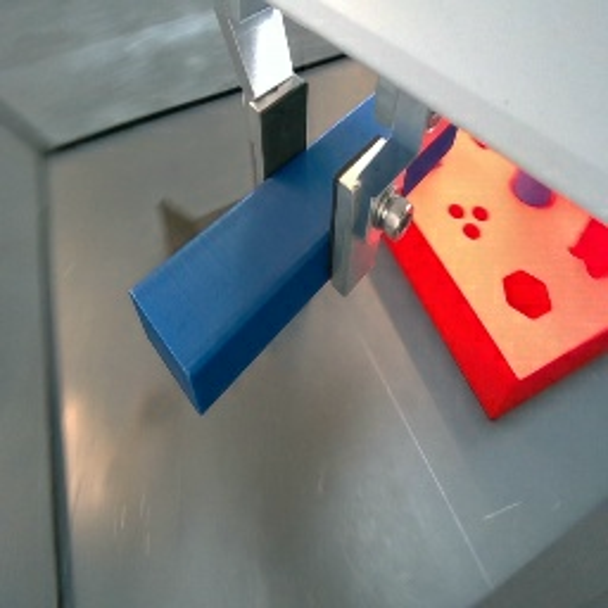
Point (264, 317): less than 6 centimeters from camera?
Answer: No
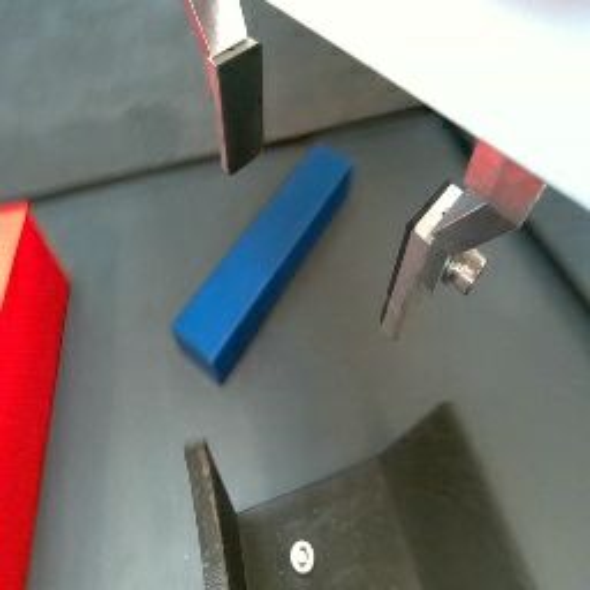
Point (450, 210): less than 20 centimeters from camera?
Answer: Yes
